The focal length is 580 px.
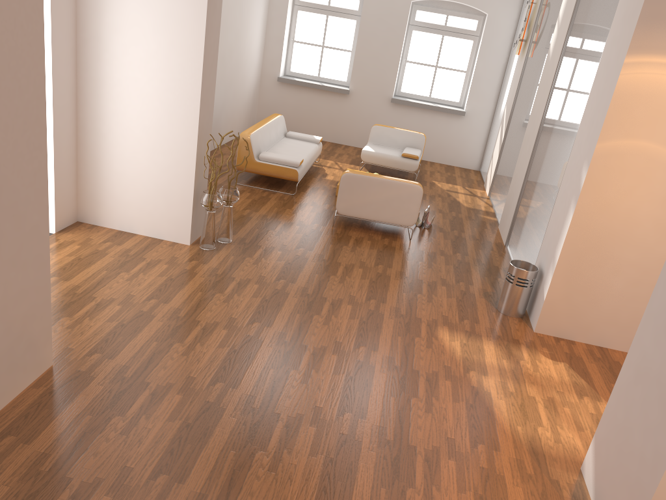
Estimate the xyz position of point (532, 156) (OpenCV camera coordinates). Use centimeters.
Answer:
(222, -104, 641)

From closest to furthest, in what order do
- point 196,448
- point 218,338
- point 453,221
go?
point 196,448, point 218,338, point 453,221

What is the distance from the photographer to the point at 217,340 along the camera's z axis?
397cm

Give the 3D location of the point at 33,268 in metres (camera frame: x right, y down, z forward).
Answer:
(-1.58, 0.10, 3.05)

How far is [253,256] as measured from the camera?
539 cm

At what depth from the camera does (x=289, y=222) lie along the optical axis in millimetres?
6401

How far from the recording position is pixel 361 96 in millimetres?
10466

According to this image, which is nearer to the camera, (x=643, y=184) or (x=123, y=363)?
(x=123, y=363)

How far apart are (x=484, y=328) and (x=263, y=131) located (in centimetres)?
433

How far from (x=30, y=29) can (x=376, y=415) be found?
108 inches

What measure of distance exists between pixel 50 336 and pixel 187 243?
2124mm

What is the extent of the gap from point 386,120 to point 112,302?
24.2ft

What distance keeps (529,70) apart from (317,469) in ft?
21.5

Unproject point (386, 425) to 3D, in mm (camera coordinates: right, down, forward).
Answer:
(314, 1037, 3412)

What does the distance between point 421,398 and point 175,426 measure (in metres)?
1.54

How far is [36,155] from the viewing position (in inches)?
113

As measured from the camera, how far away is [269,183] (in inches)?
303

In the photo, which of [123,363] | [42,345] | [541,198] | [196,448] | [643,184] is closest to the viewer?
[196,448]

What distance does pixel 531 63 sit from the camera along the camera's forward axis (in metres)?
7.69

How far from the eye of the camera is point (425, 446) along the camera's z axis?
10.8 feet

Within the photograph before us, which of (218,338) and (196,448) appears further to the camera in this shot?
(218,338)

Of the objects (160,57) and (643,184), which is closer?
(643,184)

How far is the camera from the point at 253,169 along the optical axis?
730 cm
